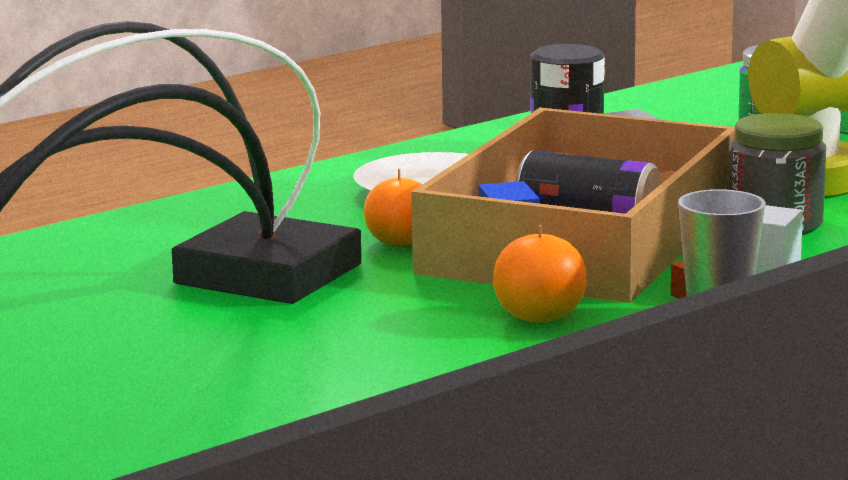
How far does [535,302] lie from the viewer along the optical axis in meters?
1.843

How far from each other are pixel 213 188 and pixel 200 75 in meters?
2.926

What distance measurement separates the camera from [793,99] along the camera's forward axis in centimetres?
216.0

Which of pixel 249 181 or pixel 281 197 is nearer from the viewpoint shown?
pixel 249 181

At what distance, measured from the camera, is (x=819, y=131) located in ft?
6.774

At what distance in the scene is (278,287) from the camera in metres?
1.930

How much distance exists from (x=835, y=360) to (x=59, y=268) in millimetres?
855

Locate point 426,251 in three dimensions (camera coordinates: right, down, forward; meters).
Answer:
(0.002, 0.010, 1.987)

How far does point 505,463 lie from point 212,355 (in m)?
0.625

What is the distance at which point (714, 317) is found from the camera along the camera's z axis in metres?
1.313

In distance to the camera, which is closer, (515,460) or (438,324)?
(515,460)

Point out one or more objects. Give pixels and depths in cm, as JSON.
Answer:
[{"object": "cup", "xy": [719, 237], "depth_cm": 182.8}]

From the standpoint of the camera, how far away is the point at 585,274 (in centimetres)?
186.6

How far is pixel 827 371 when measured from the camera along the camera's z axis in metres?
1.391

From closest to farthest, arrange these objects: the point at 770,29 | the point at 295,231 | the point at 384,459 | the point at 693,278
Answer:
the point at 384,459
the point at 693,278
the point at 295,231
the point at 770,29

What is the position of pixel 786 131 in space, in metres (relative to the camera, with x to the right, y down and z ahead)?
(0.325, -0.097, 2.060)

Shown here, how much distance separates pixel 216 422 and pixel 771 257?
54.6 centimetres

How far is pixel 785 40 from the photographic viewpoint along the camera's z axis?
217.3cm
